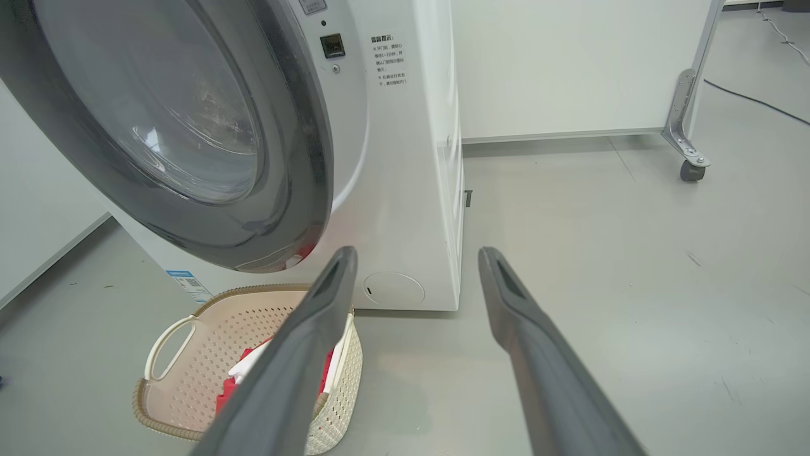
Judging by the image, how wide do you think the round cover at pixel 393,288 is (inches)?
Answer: 4.3 inches or so.
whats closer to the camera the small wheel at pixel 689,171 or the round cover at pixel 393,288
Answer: The round cover, it seems.
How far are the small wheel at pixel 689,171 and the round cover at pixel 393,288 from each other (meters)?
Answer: About 0.787 meters.
